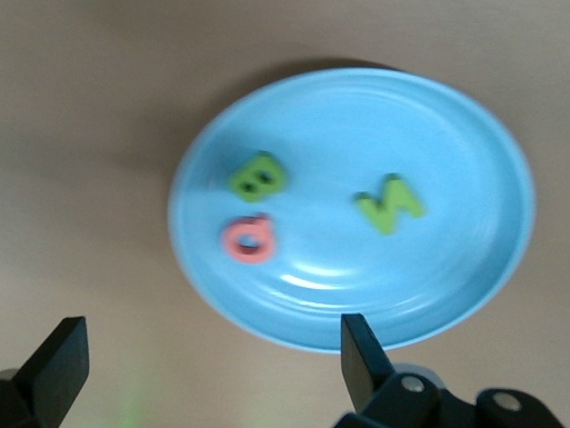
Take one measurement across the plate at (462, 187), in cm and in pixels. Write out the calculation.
True size: about 19.7 cm
Edge pixels: (169, 222), (534, 197)
Size in pixels = sqrt((534 - 169)^2 + (222 - 197)^2) = 366 px
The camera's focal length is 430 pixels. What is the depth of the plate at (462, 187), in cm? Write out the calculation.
Depth = focal length * true size / size in pixels = 430 * 19.7 / 366 = 23.1 cm
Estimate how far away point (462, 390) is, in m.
0.334
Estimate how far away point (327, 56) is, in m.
0.223
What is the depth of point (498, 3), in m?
0.203
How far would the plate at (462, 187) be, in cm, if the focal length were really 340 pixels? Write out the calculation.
Depth = focal length * true size / size in pixels = 340 * 19.7 / 366 = 18.3 cm
